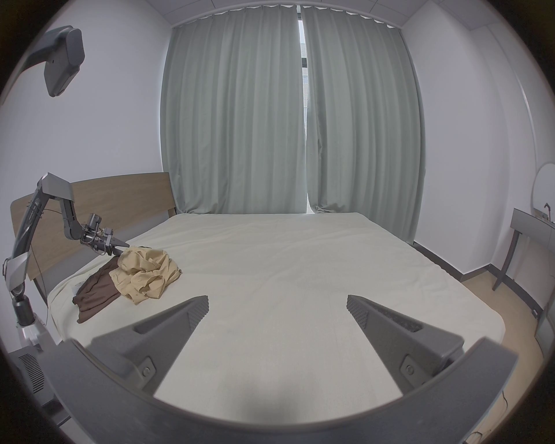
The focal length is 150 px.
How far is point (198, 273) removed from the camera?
563 mm

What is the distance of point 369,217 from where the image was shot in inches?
57.07

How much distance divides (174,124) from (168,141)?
0.638ft

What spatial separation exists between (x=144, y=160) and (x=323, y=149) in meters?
1.713

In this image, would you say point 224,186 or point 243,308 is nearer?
point 243,308

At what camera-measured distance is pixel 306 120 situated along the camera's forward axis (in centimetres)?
120.0

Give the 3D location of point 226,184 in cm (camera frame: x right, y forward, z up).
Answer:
(-52.2, 145.5, 38.7)

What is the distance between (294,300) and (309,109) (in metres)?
1.472

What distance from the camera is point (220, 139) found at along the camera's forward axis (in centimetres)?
127.0

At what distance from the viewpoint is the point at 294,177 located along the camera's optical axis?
1366mm

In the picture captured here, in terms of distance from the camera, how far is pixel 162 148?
1.241 meters

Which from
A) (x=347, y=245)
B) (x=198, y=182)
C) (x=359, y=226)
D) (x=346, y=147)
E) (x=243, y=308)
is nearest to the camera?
(x=243, y=308)

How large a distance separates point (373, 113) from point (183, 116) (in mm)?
1882

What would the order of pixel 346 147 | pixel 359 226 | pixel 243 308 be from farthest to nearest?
pixel 346 147 → pixel 359 226 → pixel 243 308

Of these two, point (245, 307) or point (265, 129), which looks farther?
point (265, 129)

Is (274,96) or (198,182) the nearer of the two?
(274,96)

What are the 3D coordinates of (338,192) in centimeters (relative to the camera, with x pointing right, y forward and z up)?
(58.3, 137.4, 29.2)

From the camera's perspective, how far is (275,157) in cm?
131.4

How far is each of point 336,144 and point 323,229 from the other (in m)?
0.811

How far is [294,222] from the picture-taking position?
1.190m

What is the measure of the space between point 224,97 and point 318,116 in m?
0.910

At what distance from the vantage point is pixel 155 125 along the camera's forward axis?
3.722 feet

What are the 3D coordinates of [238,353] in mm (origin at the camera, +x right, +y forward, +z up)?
(-89, 270, -300)
